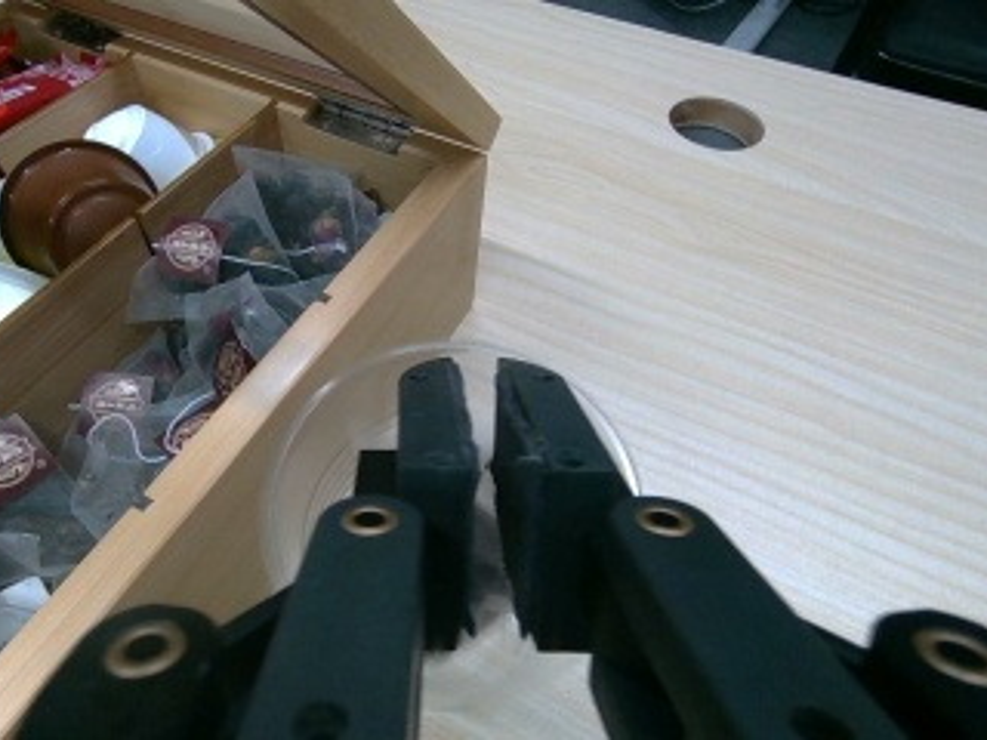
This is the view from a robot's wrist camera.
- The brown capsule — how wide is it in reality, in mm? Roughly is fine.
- about 46 mm
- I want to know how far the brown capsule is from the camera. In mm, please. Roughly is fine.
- about 202 mm
